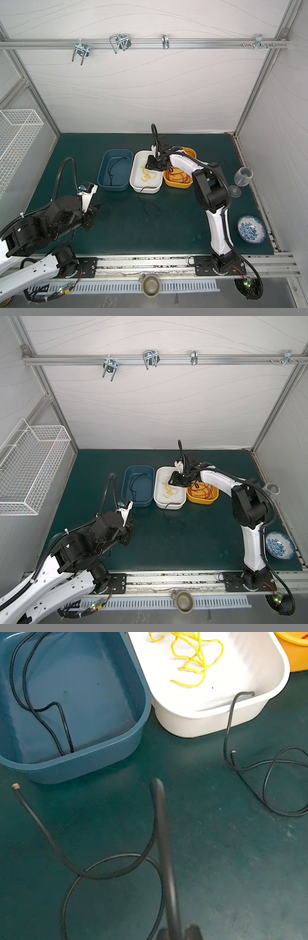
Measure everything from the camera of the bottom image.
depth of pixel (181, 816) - 326 mm
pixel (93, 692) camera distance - 378 mm
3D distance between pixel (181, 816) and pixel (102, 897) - 110 mm
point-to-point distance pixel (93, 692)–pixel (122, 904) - 237 mm
